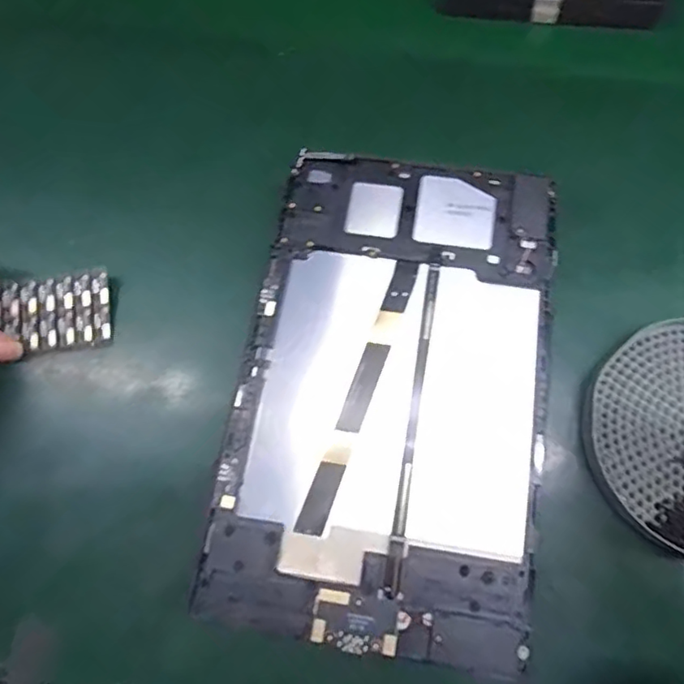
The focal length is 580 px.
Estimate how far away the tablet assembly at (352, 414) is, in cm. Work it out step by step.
Edges: (438, 166), (355, 655)
Physical size ~ 25.0 cm
Size in pixels = sqrt((438 - 355)**2 + (655 - 166)**2) = 496 px
Distance from the camera = focal length * physical size / size in pixels = 580 * 25.0 / 496 = 29.2 cm
